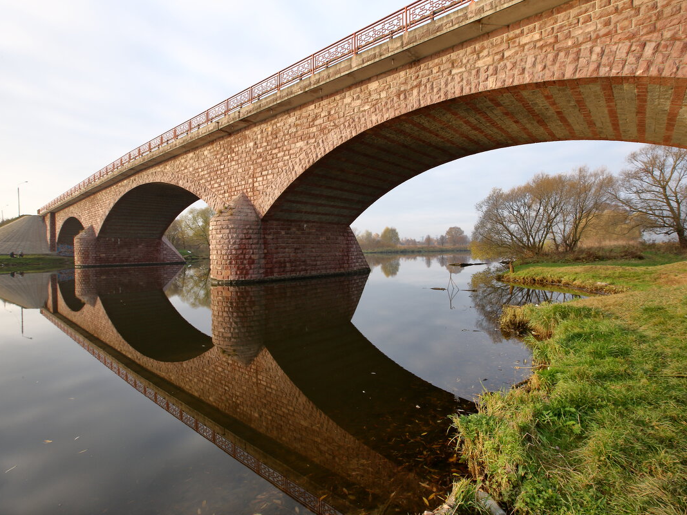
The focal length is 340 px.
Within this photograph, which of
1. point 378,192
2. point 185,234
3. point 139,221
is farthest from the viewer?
point 185,234

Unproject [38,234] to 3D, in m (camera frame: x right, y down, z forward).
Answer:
(-40.39, -3.04, 46.45)

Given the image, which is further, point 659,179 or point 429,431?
point 659,179

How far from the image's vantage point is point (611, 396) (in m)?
3.10

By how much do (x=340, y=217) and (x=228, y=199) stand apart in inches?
229

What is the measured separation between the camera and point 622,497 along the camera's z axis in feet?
6.23

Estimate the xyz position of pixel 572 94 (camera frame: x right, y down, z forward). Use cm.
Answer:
(514, -366, 755)

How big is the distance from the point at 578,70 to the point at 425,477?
302 inches

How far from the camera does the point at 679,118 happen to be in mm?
7066

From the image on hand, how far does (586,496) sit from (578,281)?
13.7 metres

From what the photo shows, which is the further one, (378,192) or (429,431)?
(378,192)

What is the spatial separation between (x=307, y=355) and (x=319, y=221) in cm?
1236

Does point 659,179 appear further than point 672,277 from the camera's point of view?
Yes

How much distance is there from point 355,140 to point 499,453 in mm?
10447

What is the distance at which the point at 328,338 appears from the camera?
22.4ft

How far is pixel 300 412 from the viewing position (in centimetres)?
377

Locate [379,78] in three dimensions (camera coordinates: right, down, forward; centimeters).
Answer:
(110, -542, 1037)

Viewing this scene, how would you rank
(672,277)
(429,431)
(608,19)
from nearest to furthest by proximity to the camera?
1. (429,431)
2. (608,19)
3. (672,277)

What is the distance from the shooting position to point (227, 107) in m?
15.5

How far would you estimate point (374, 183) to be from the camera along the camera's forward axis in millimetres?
16640

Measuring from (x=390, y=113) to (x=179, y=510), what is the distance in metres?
9.96

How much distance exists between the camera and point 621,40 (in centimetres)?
605

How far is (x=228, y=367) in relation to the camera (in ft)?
17.4
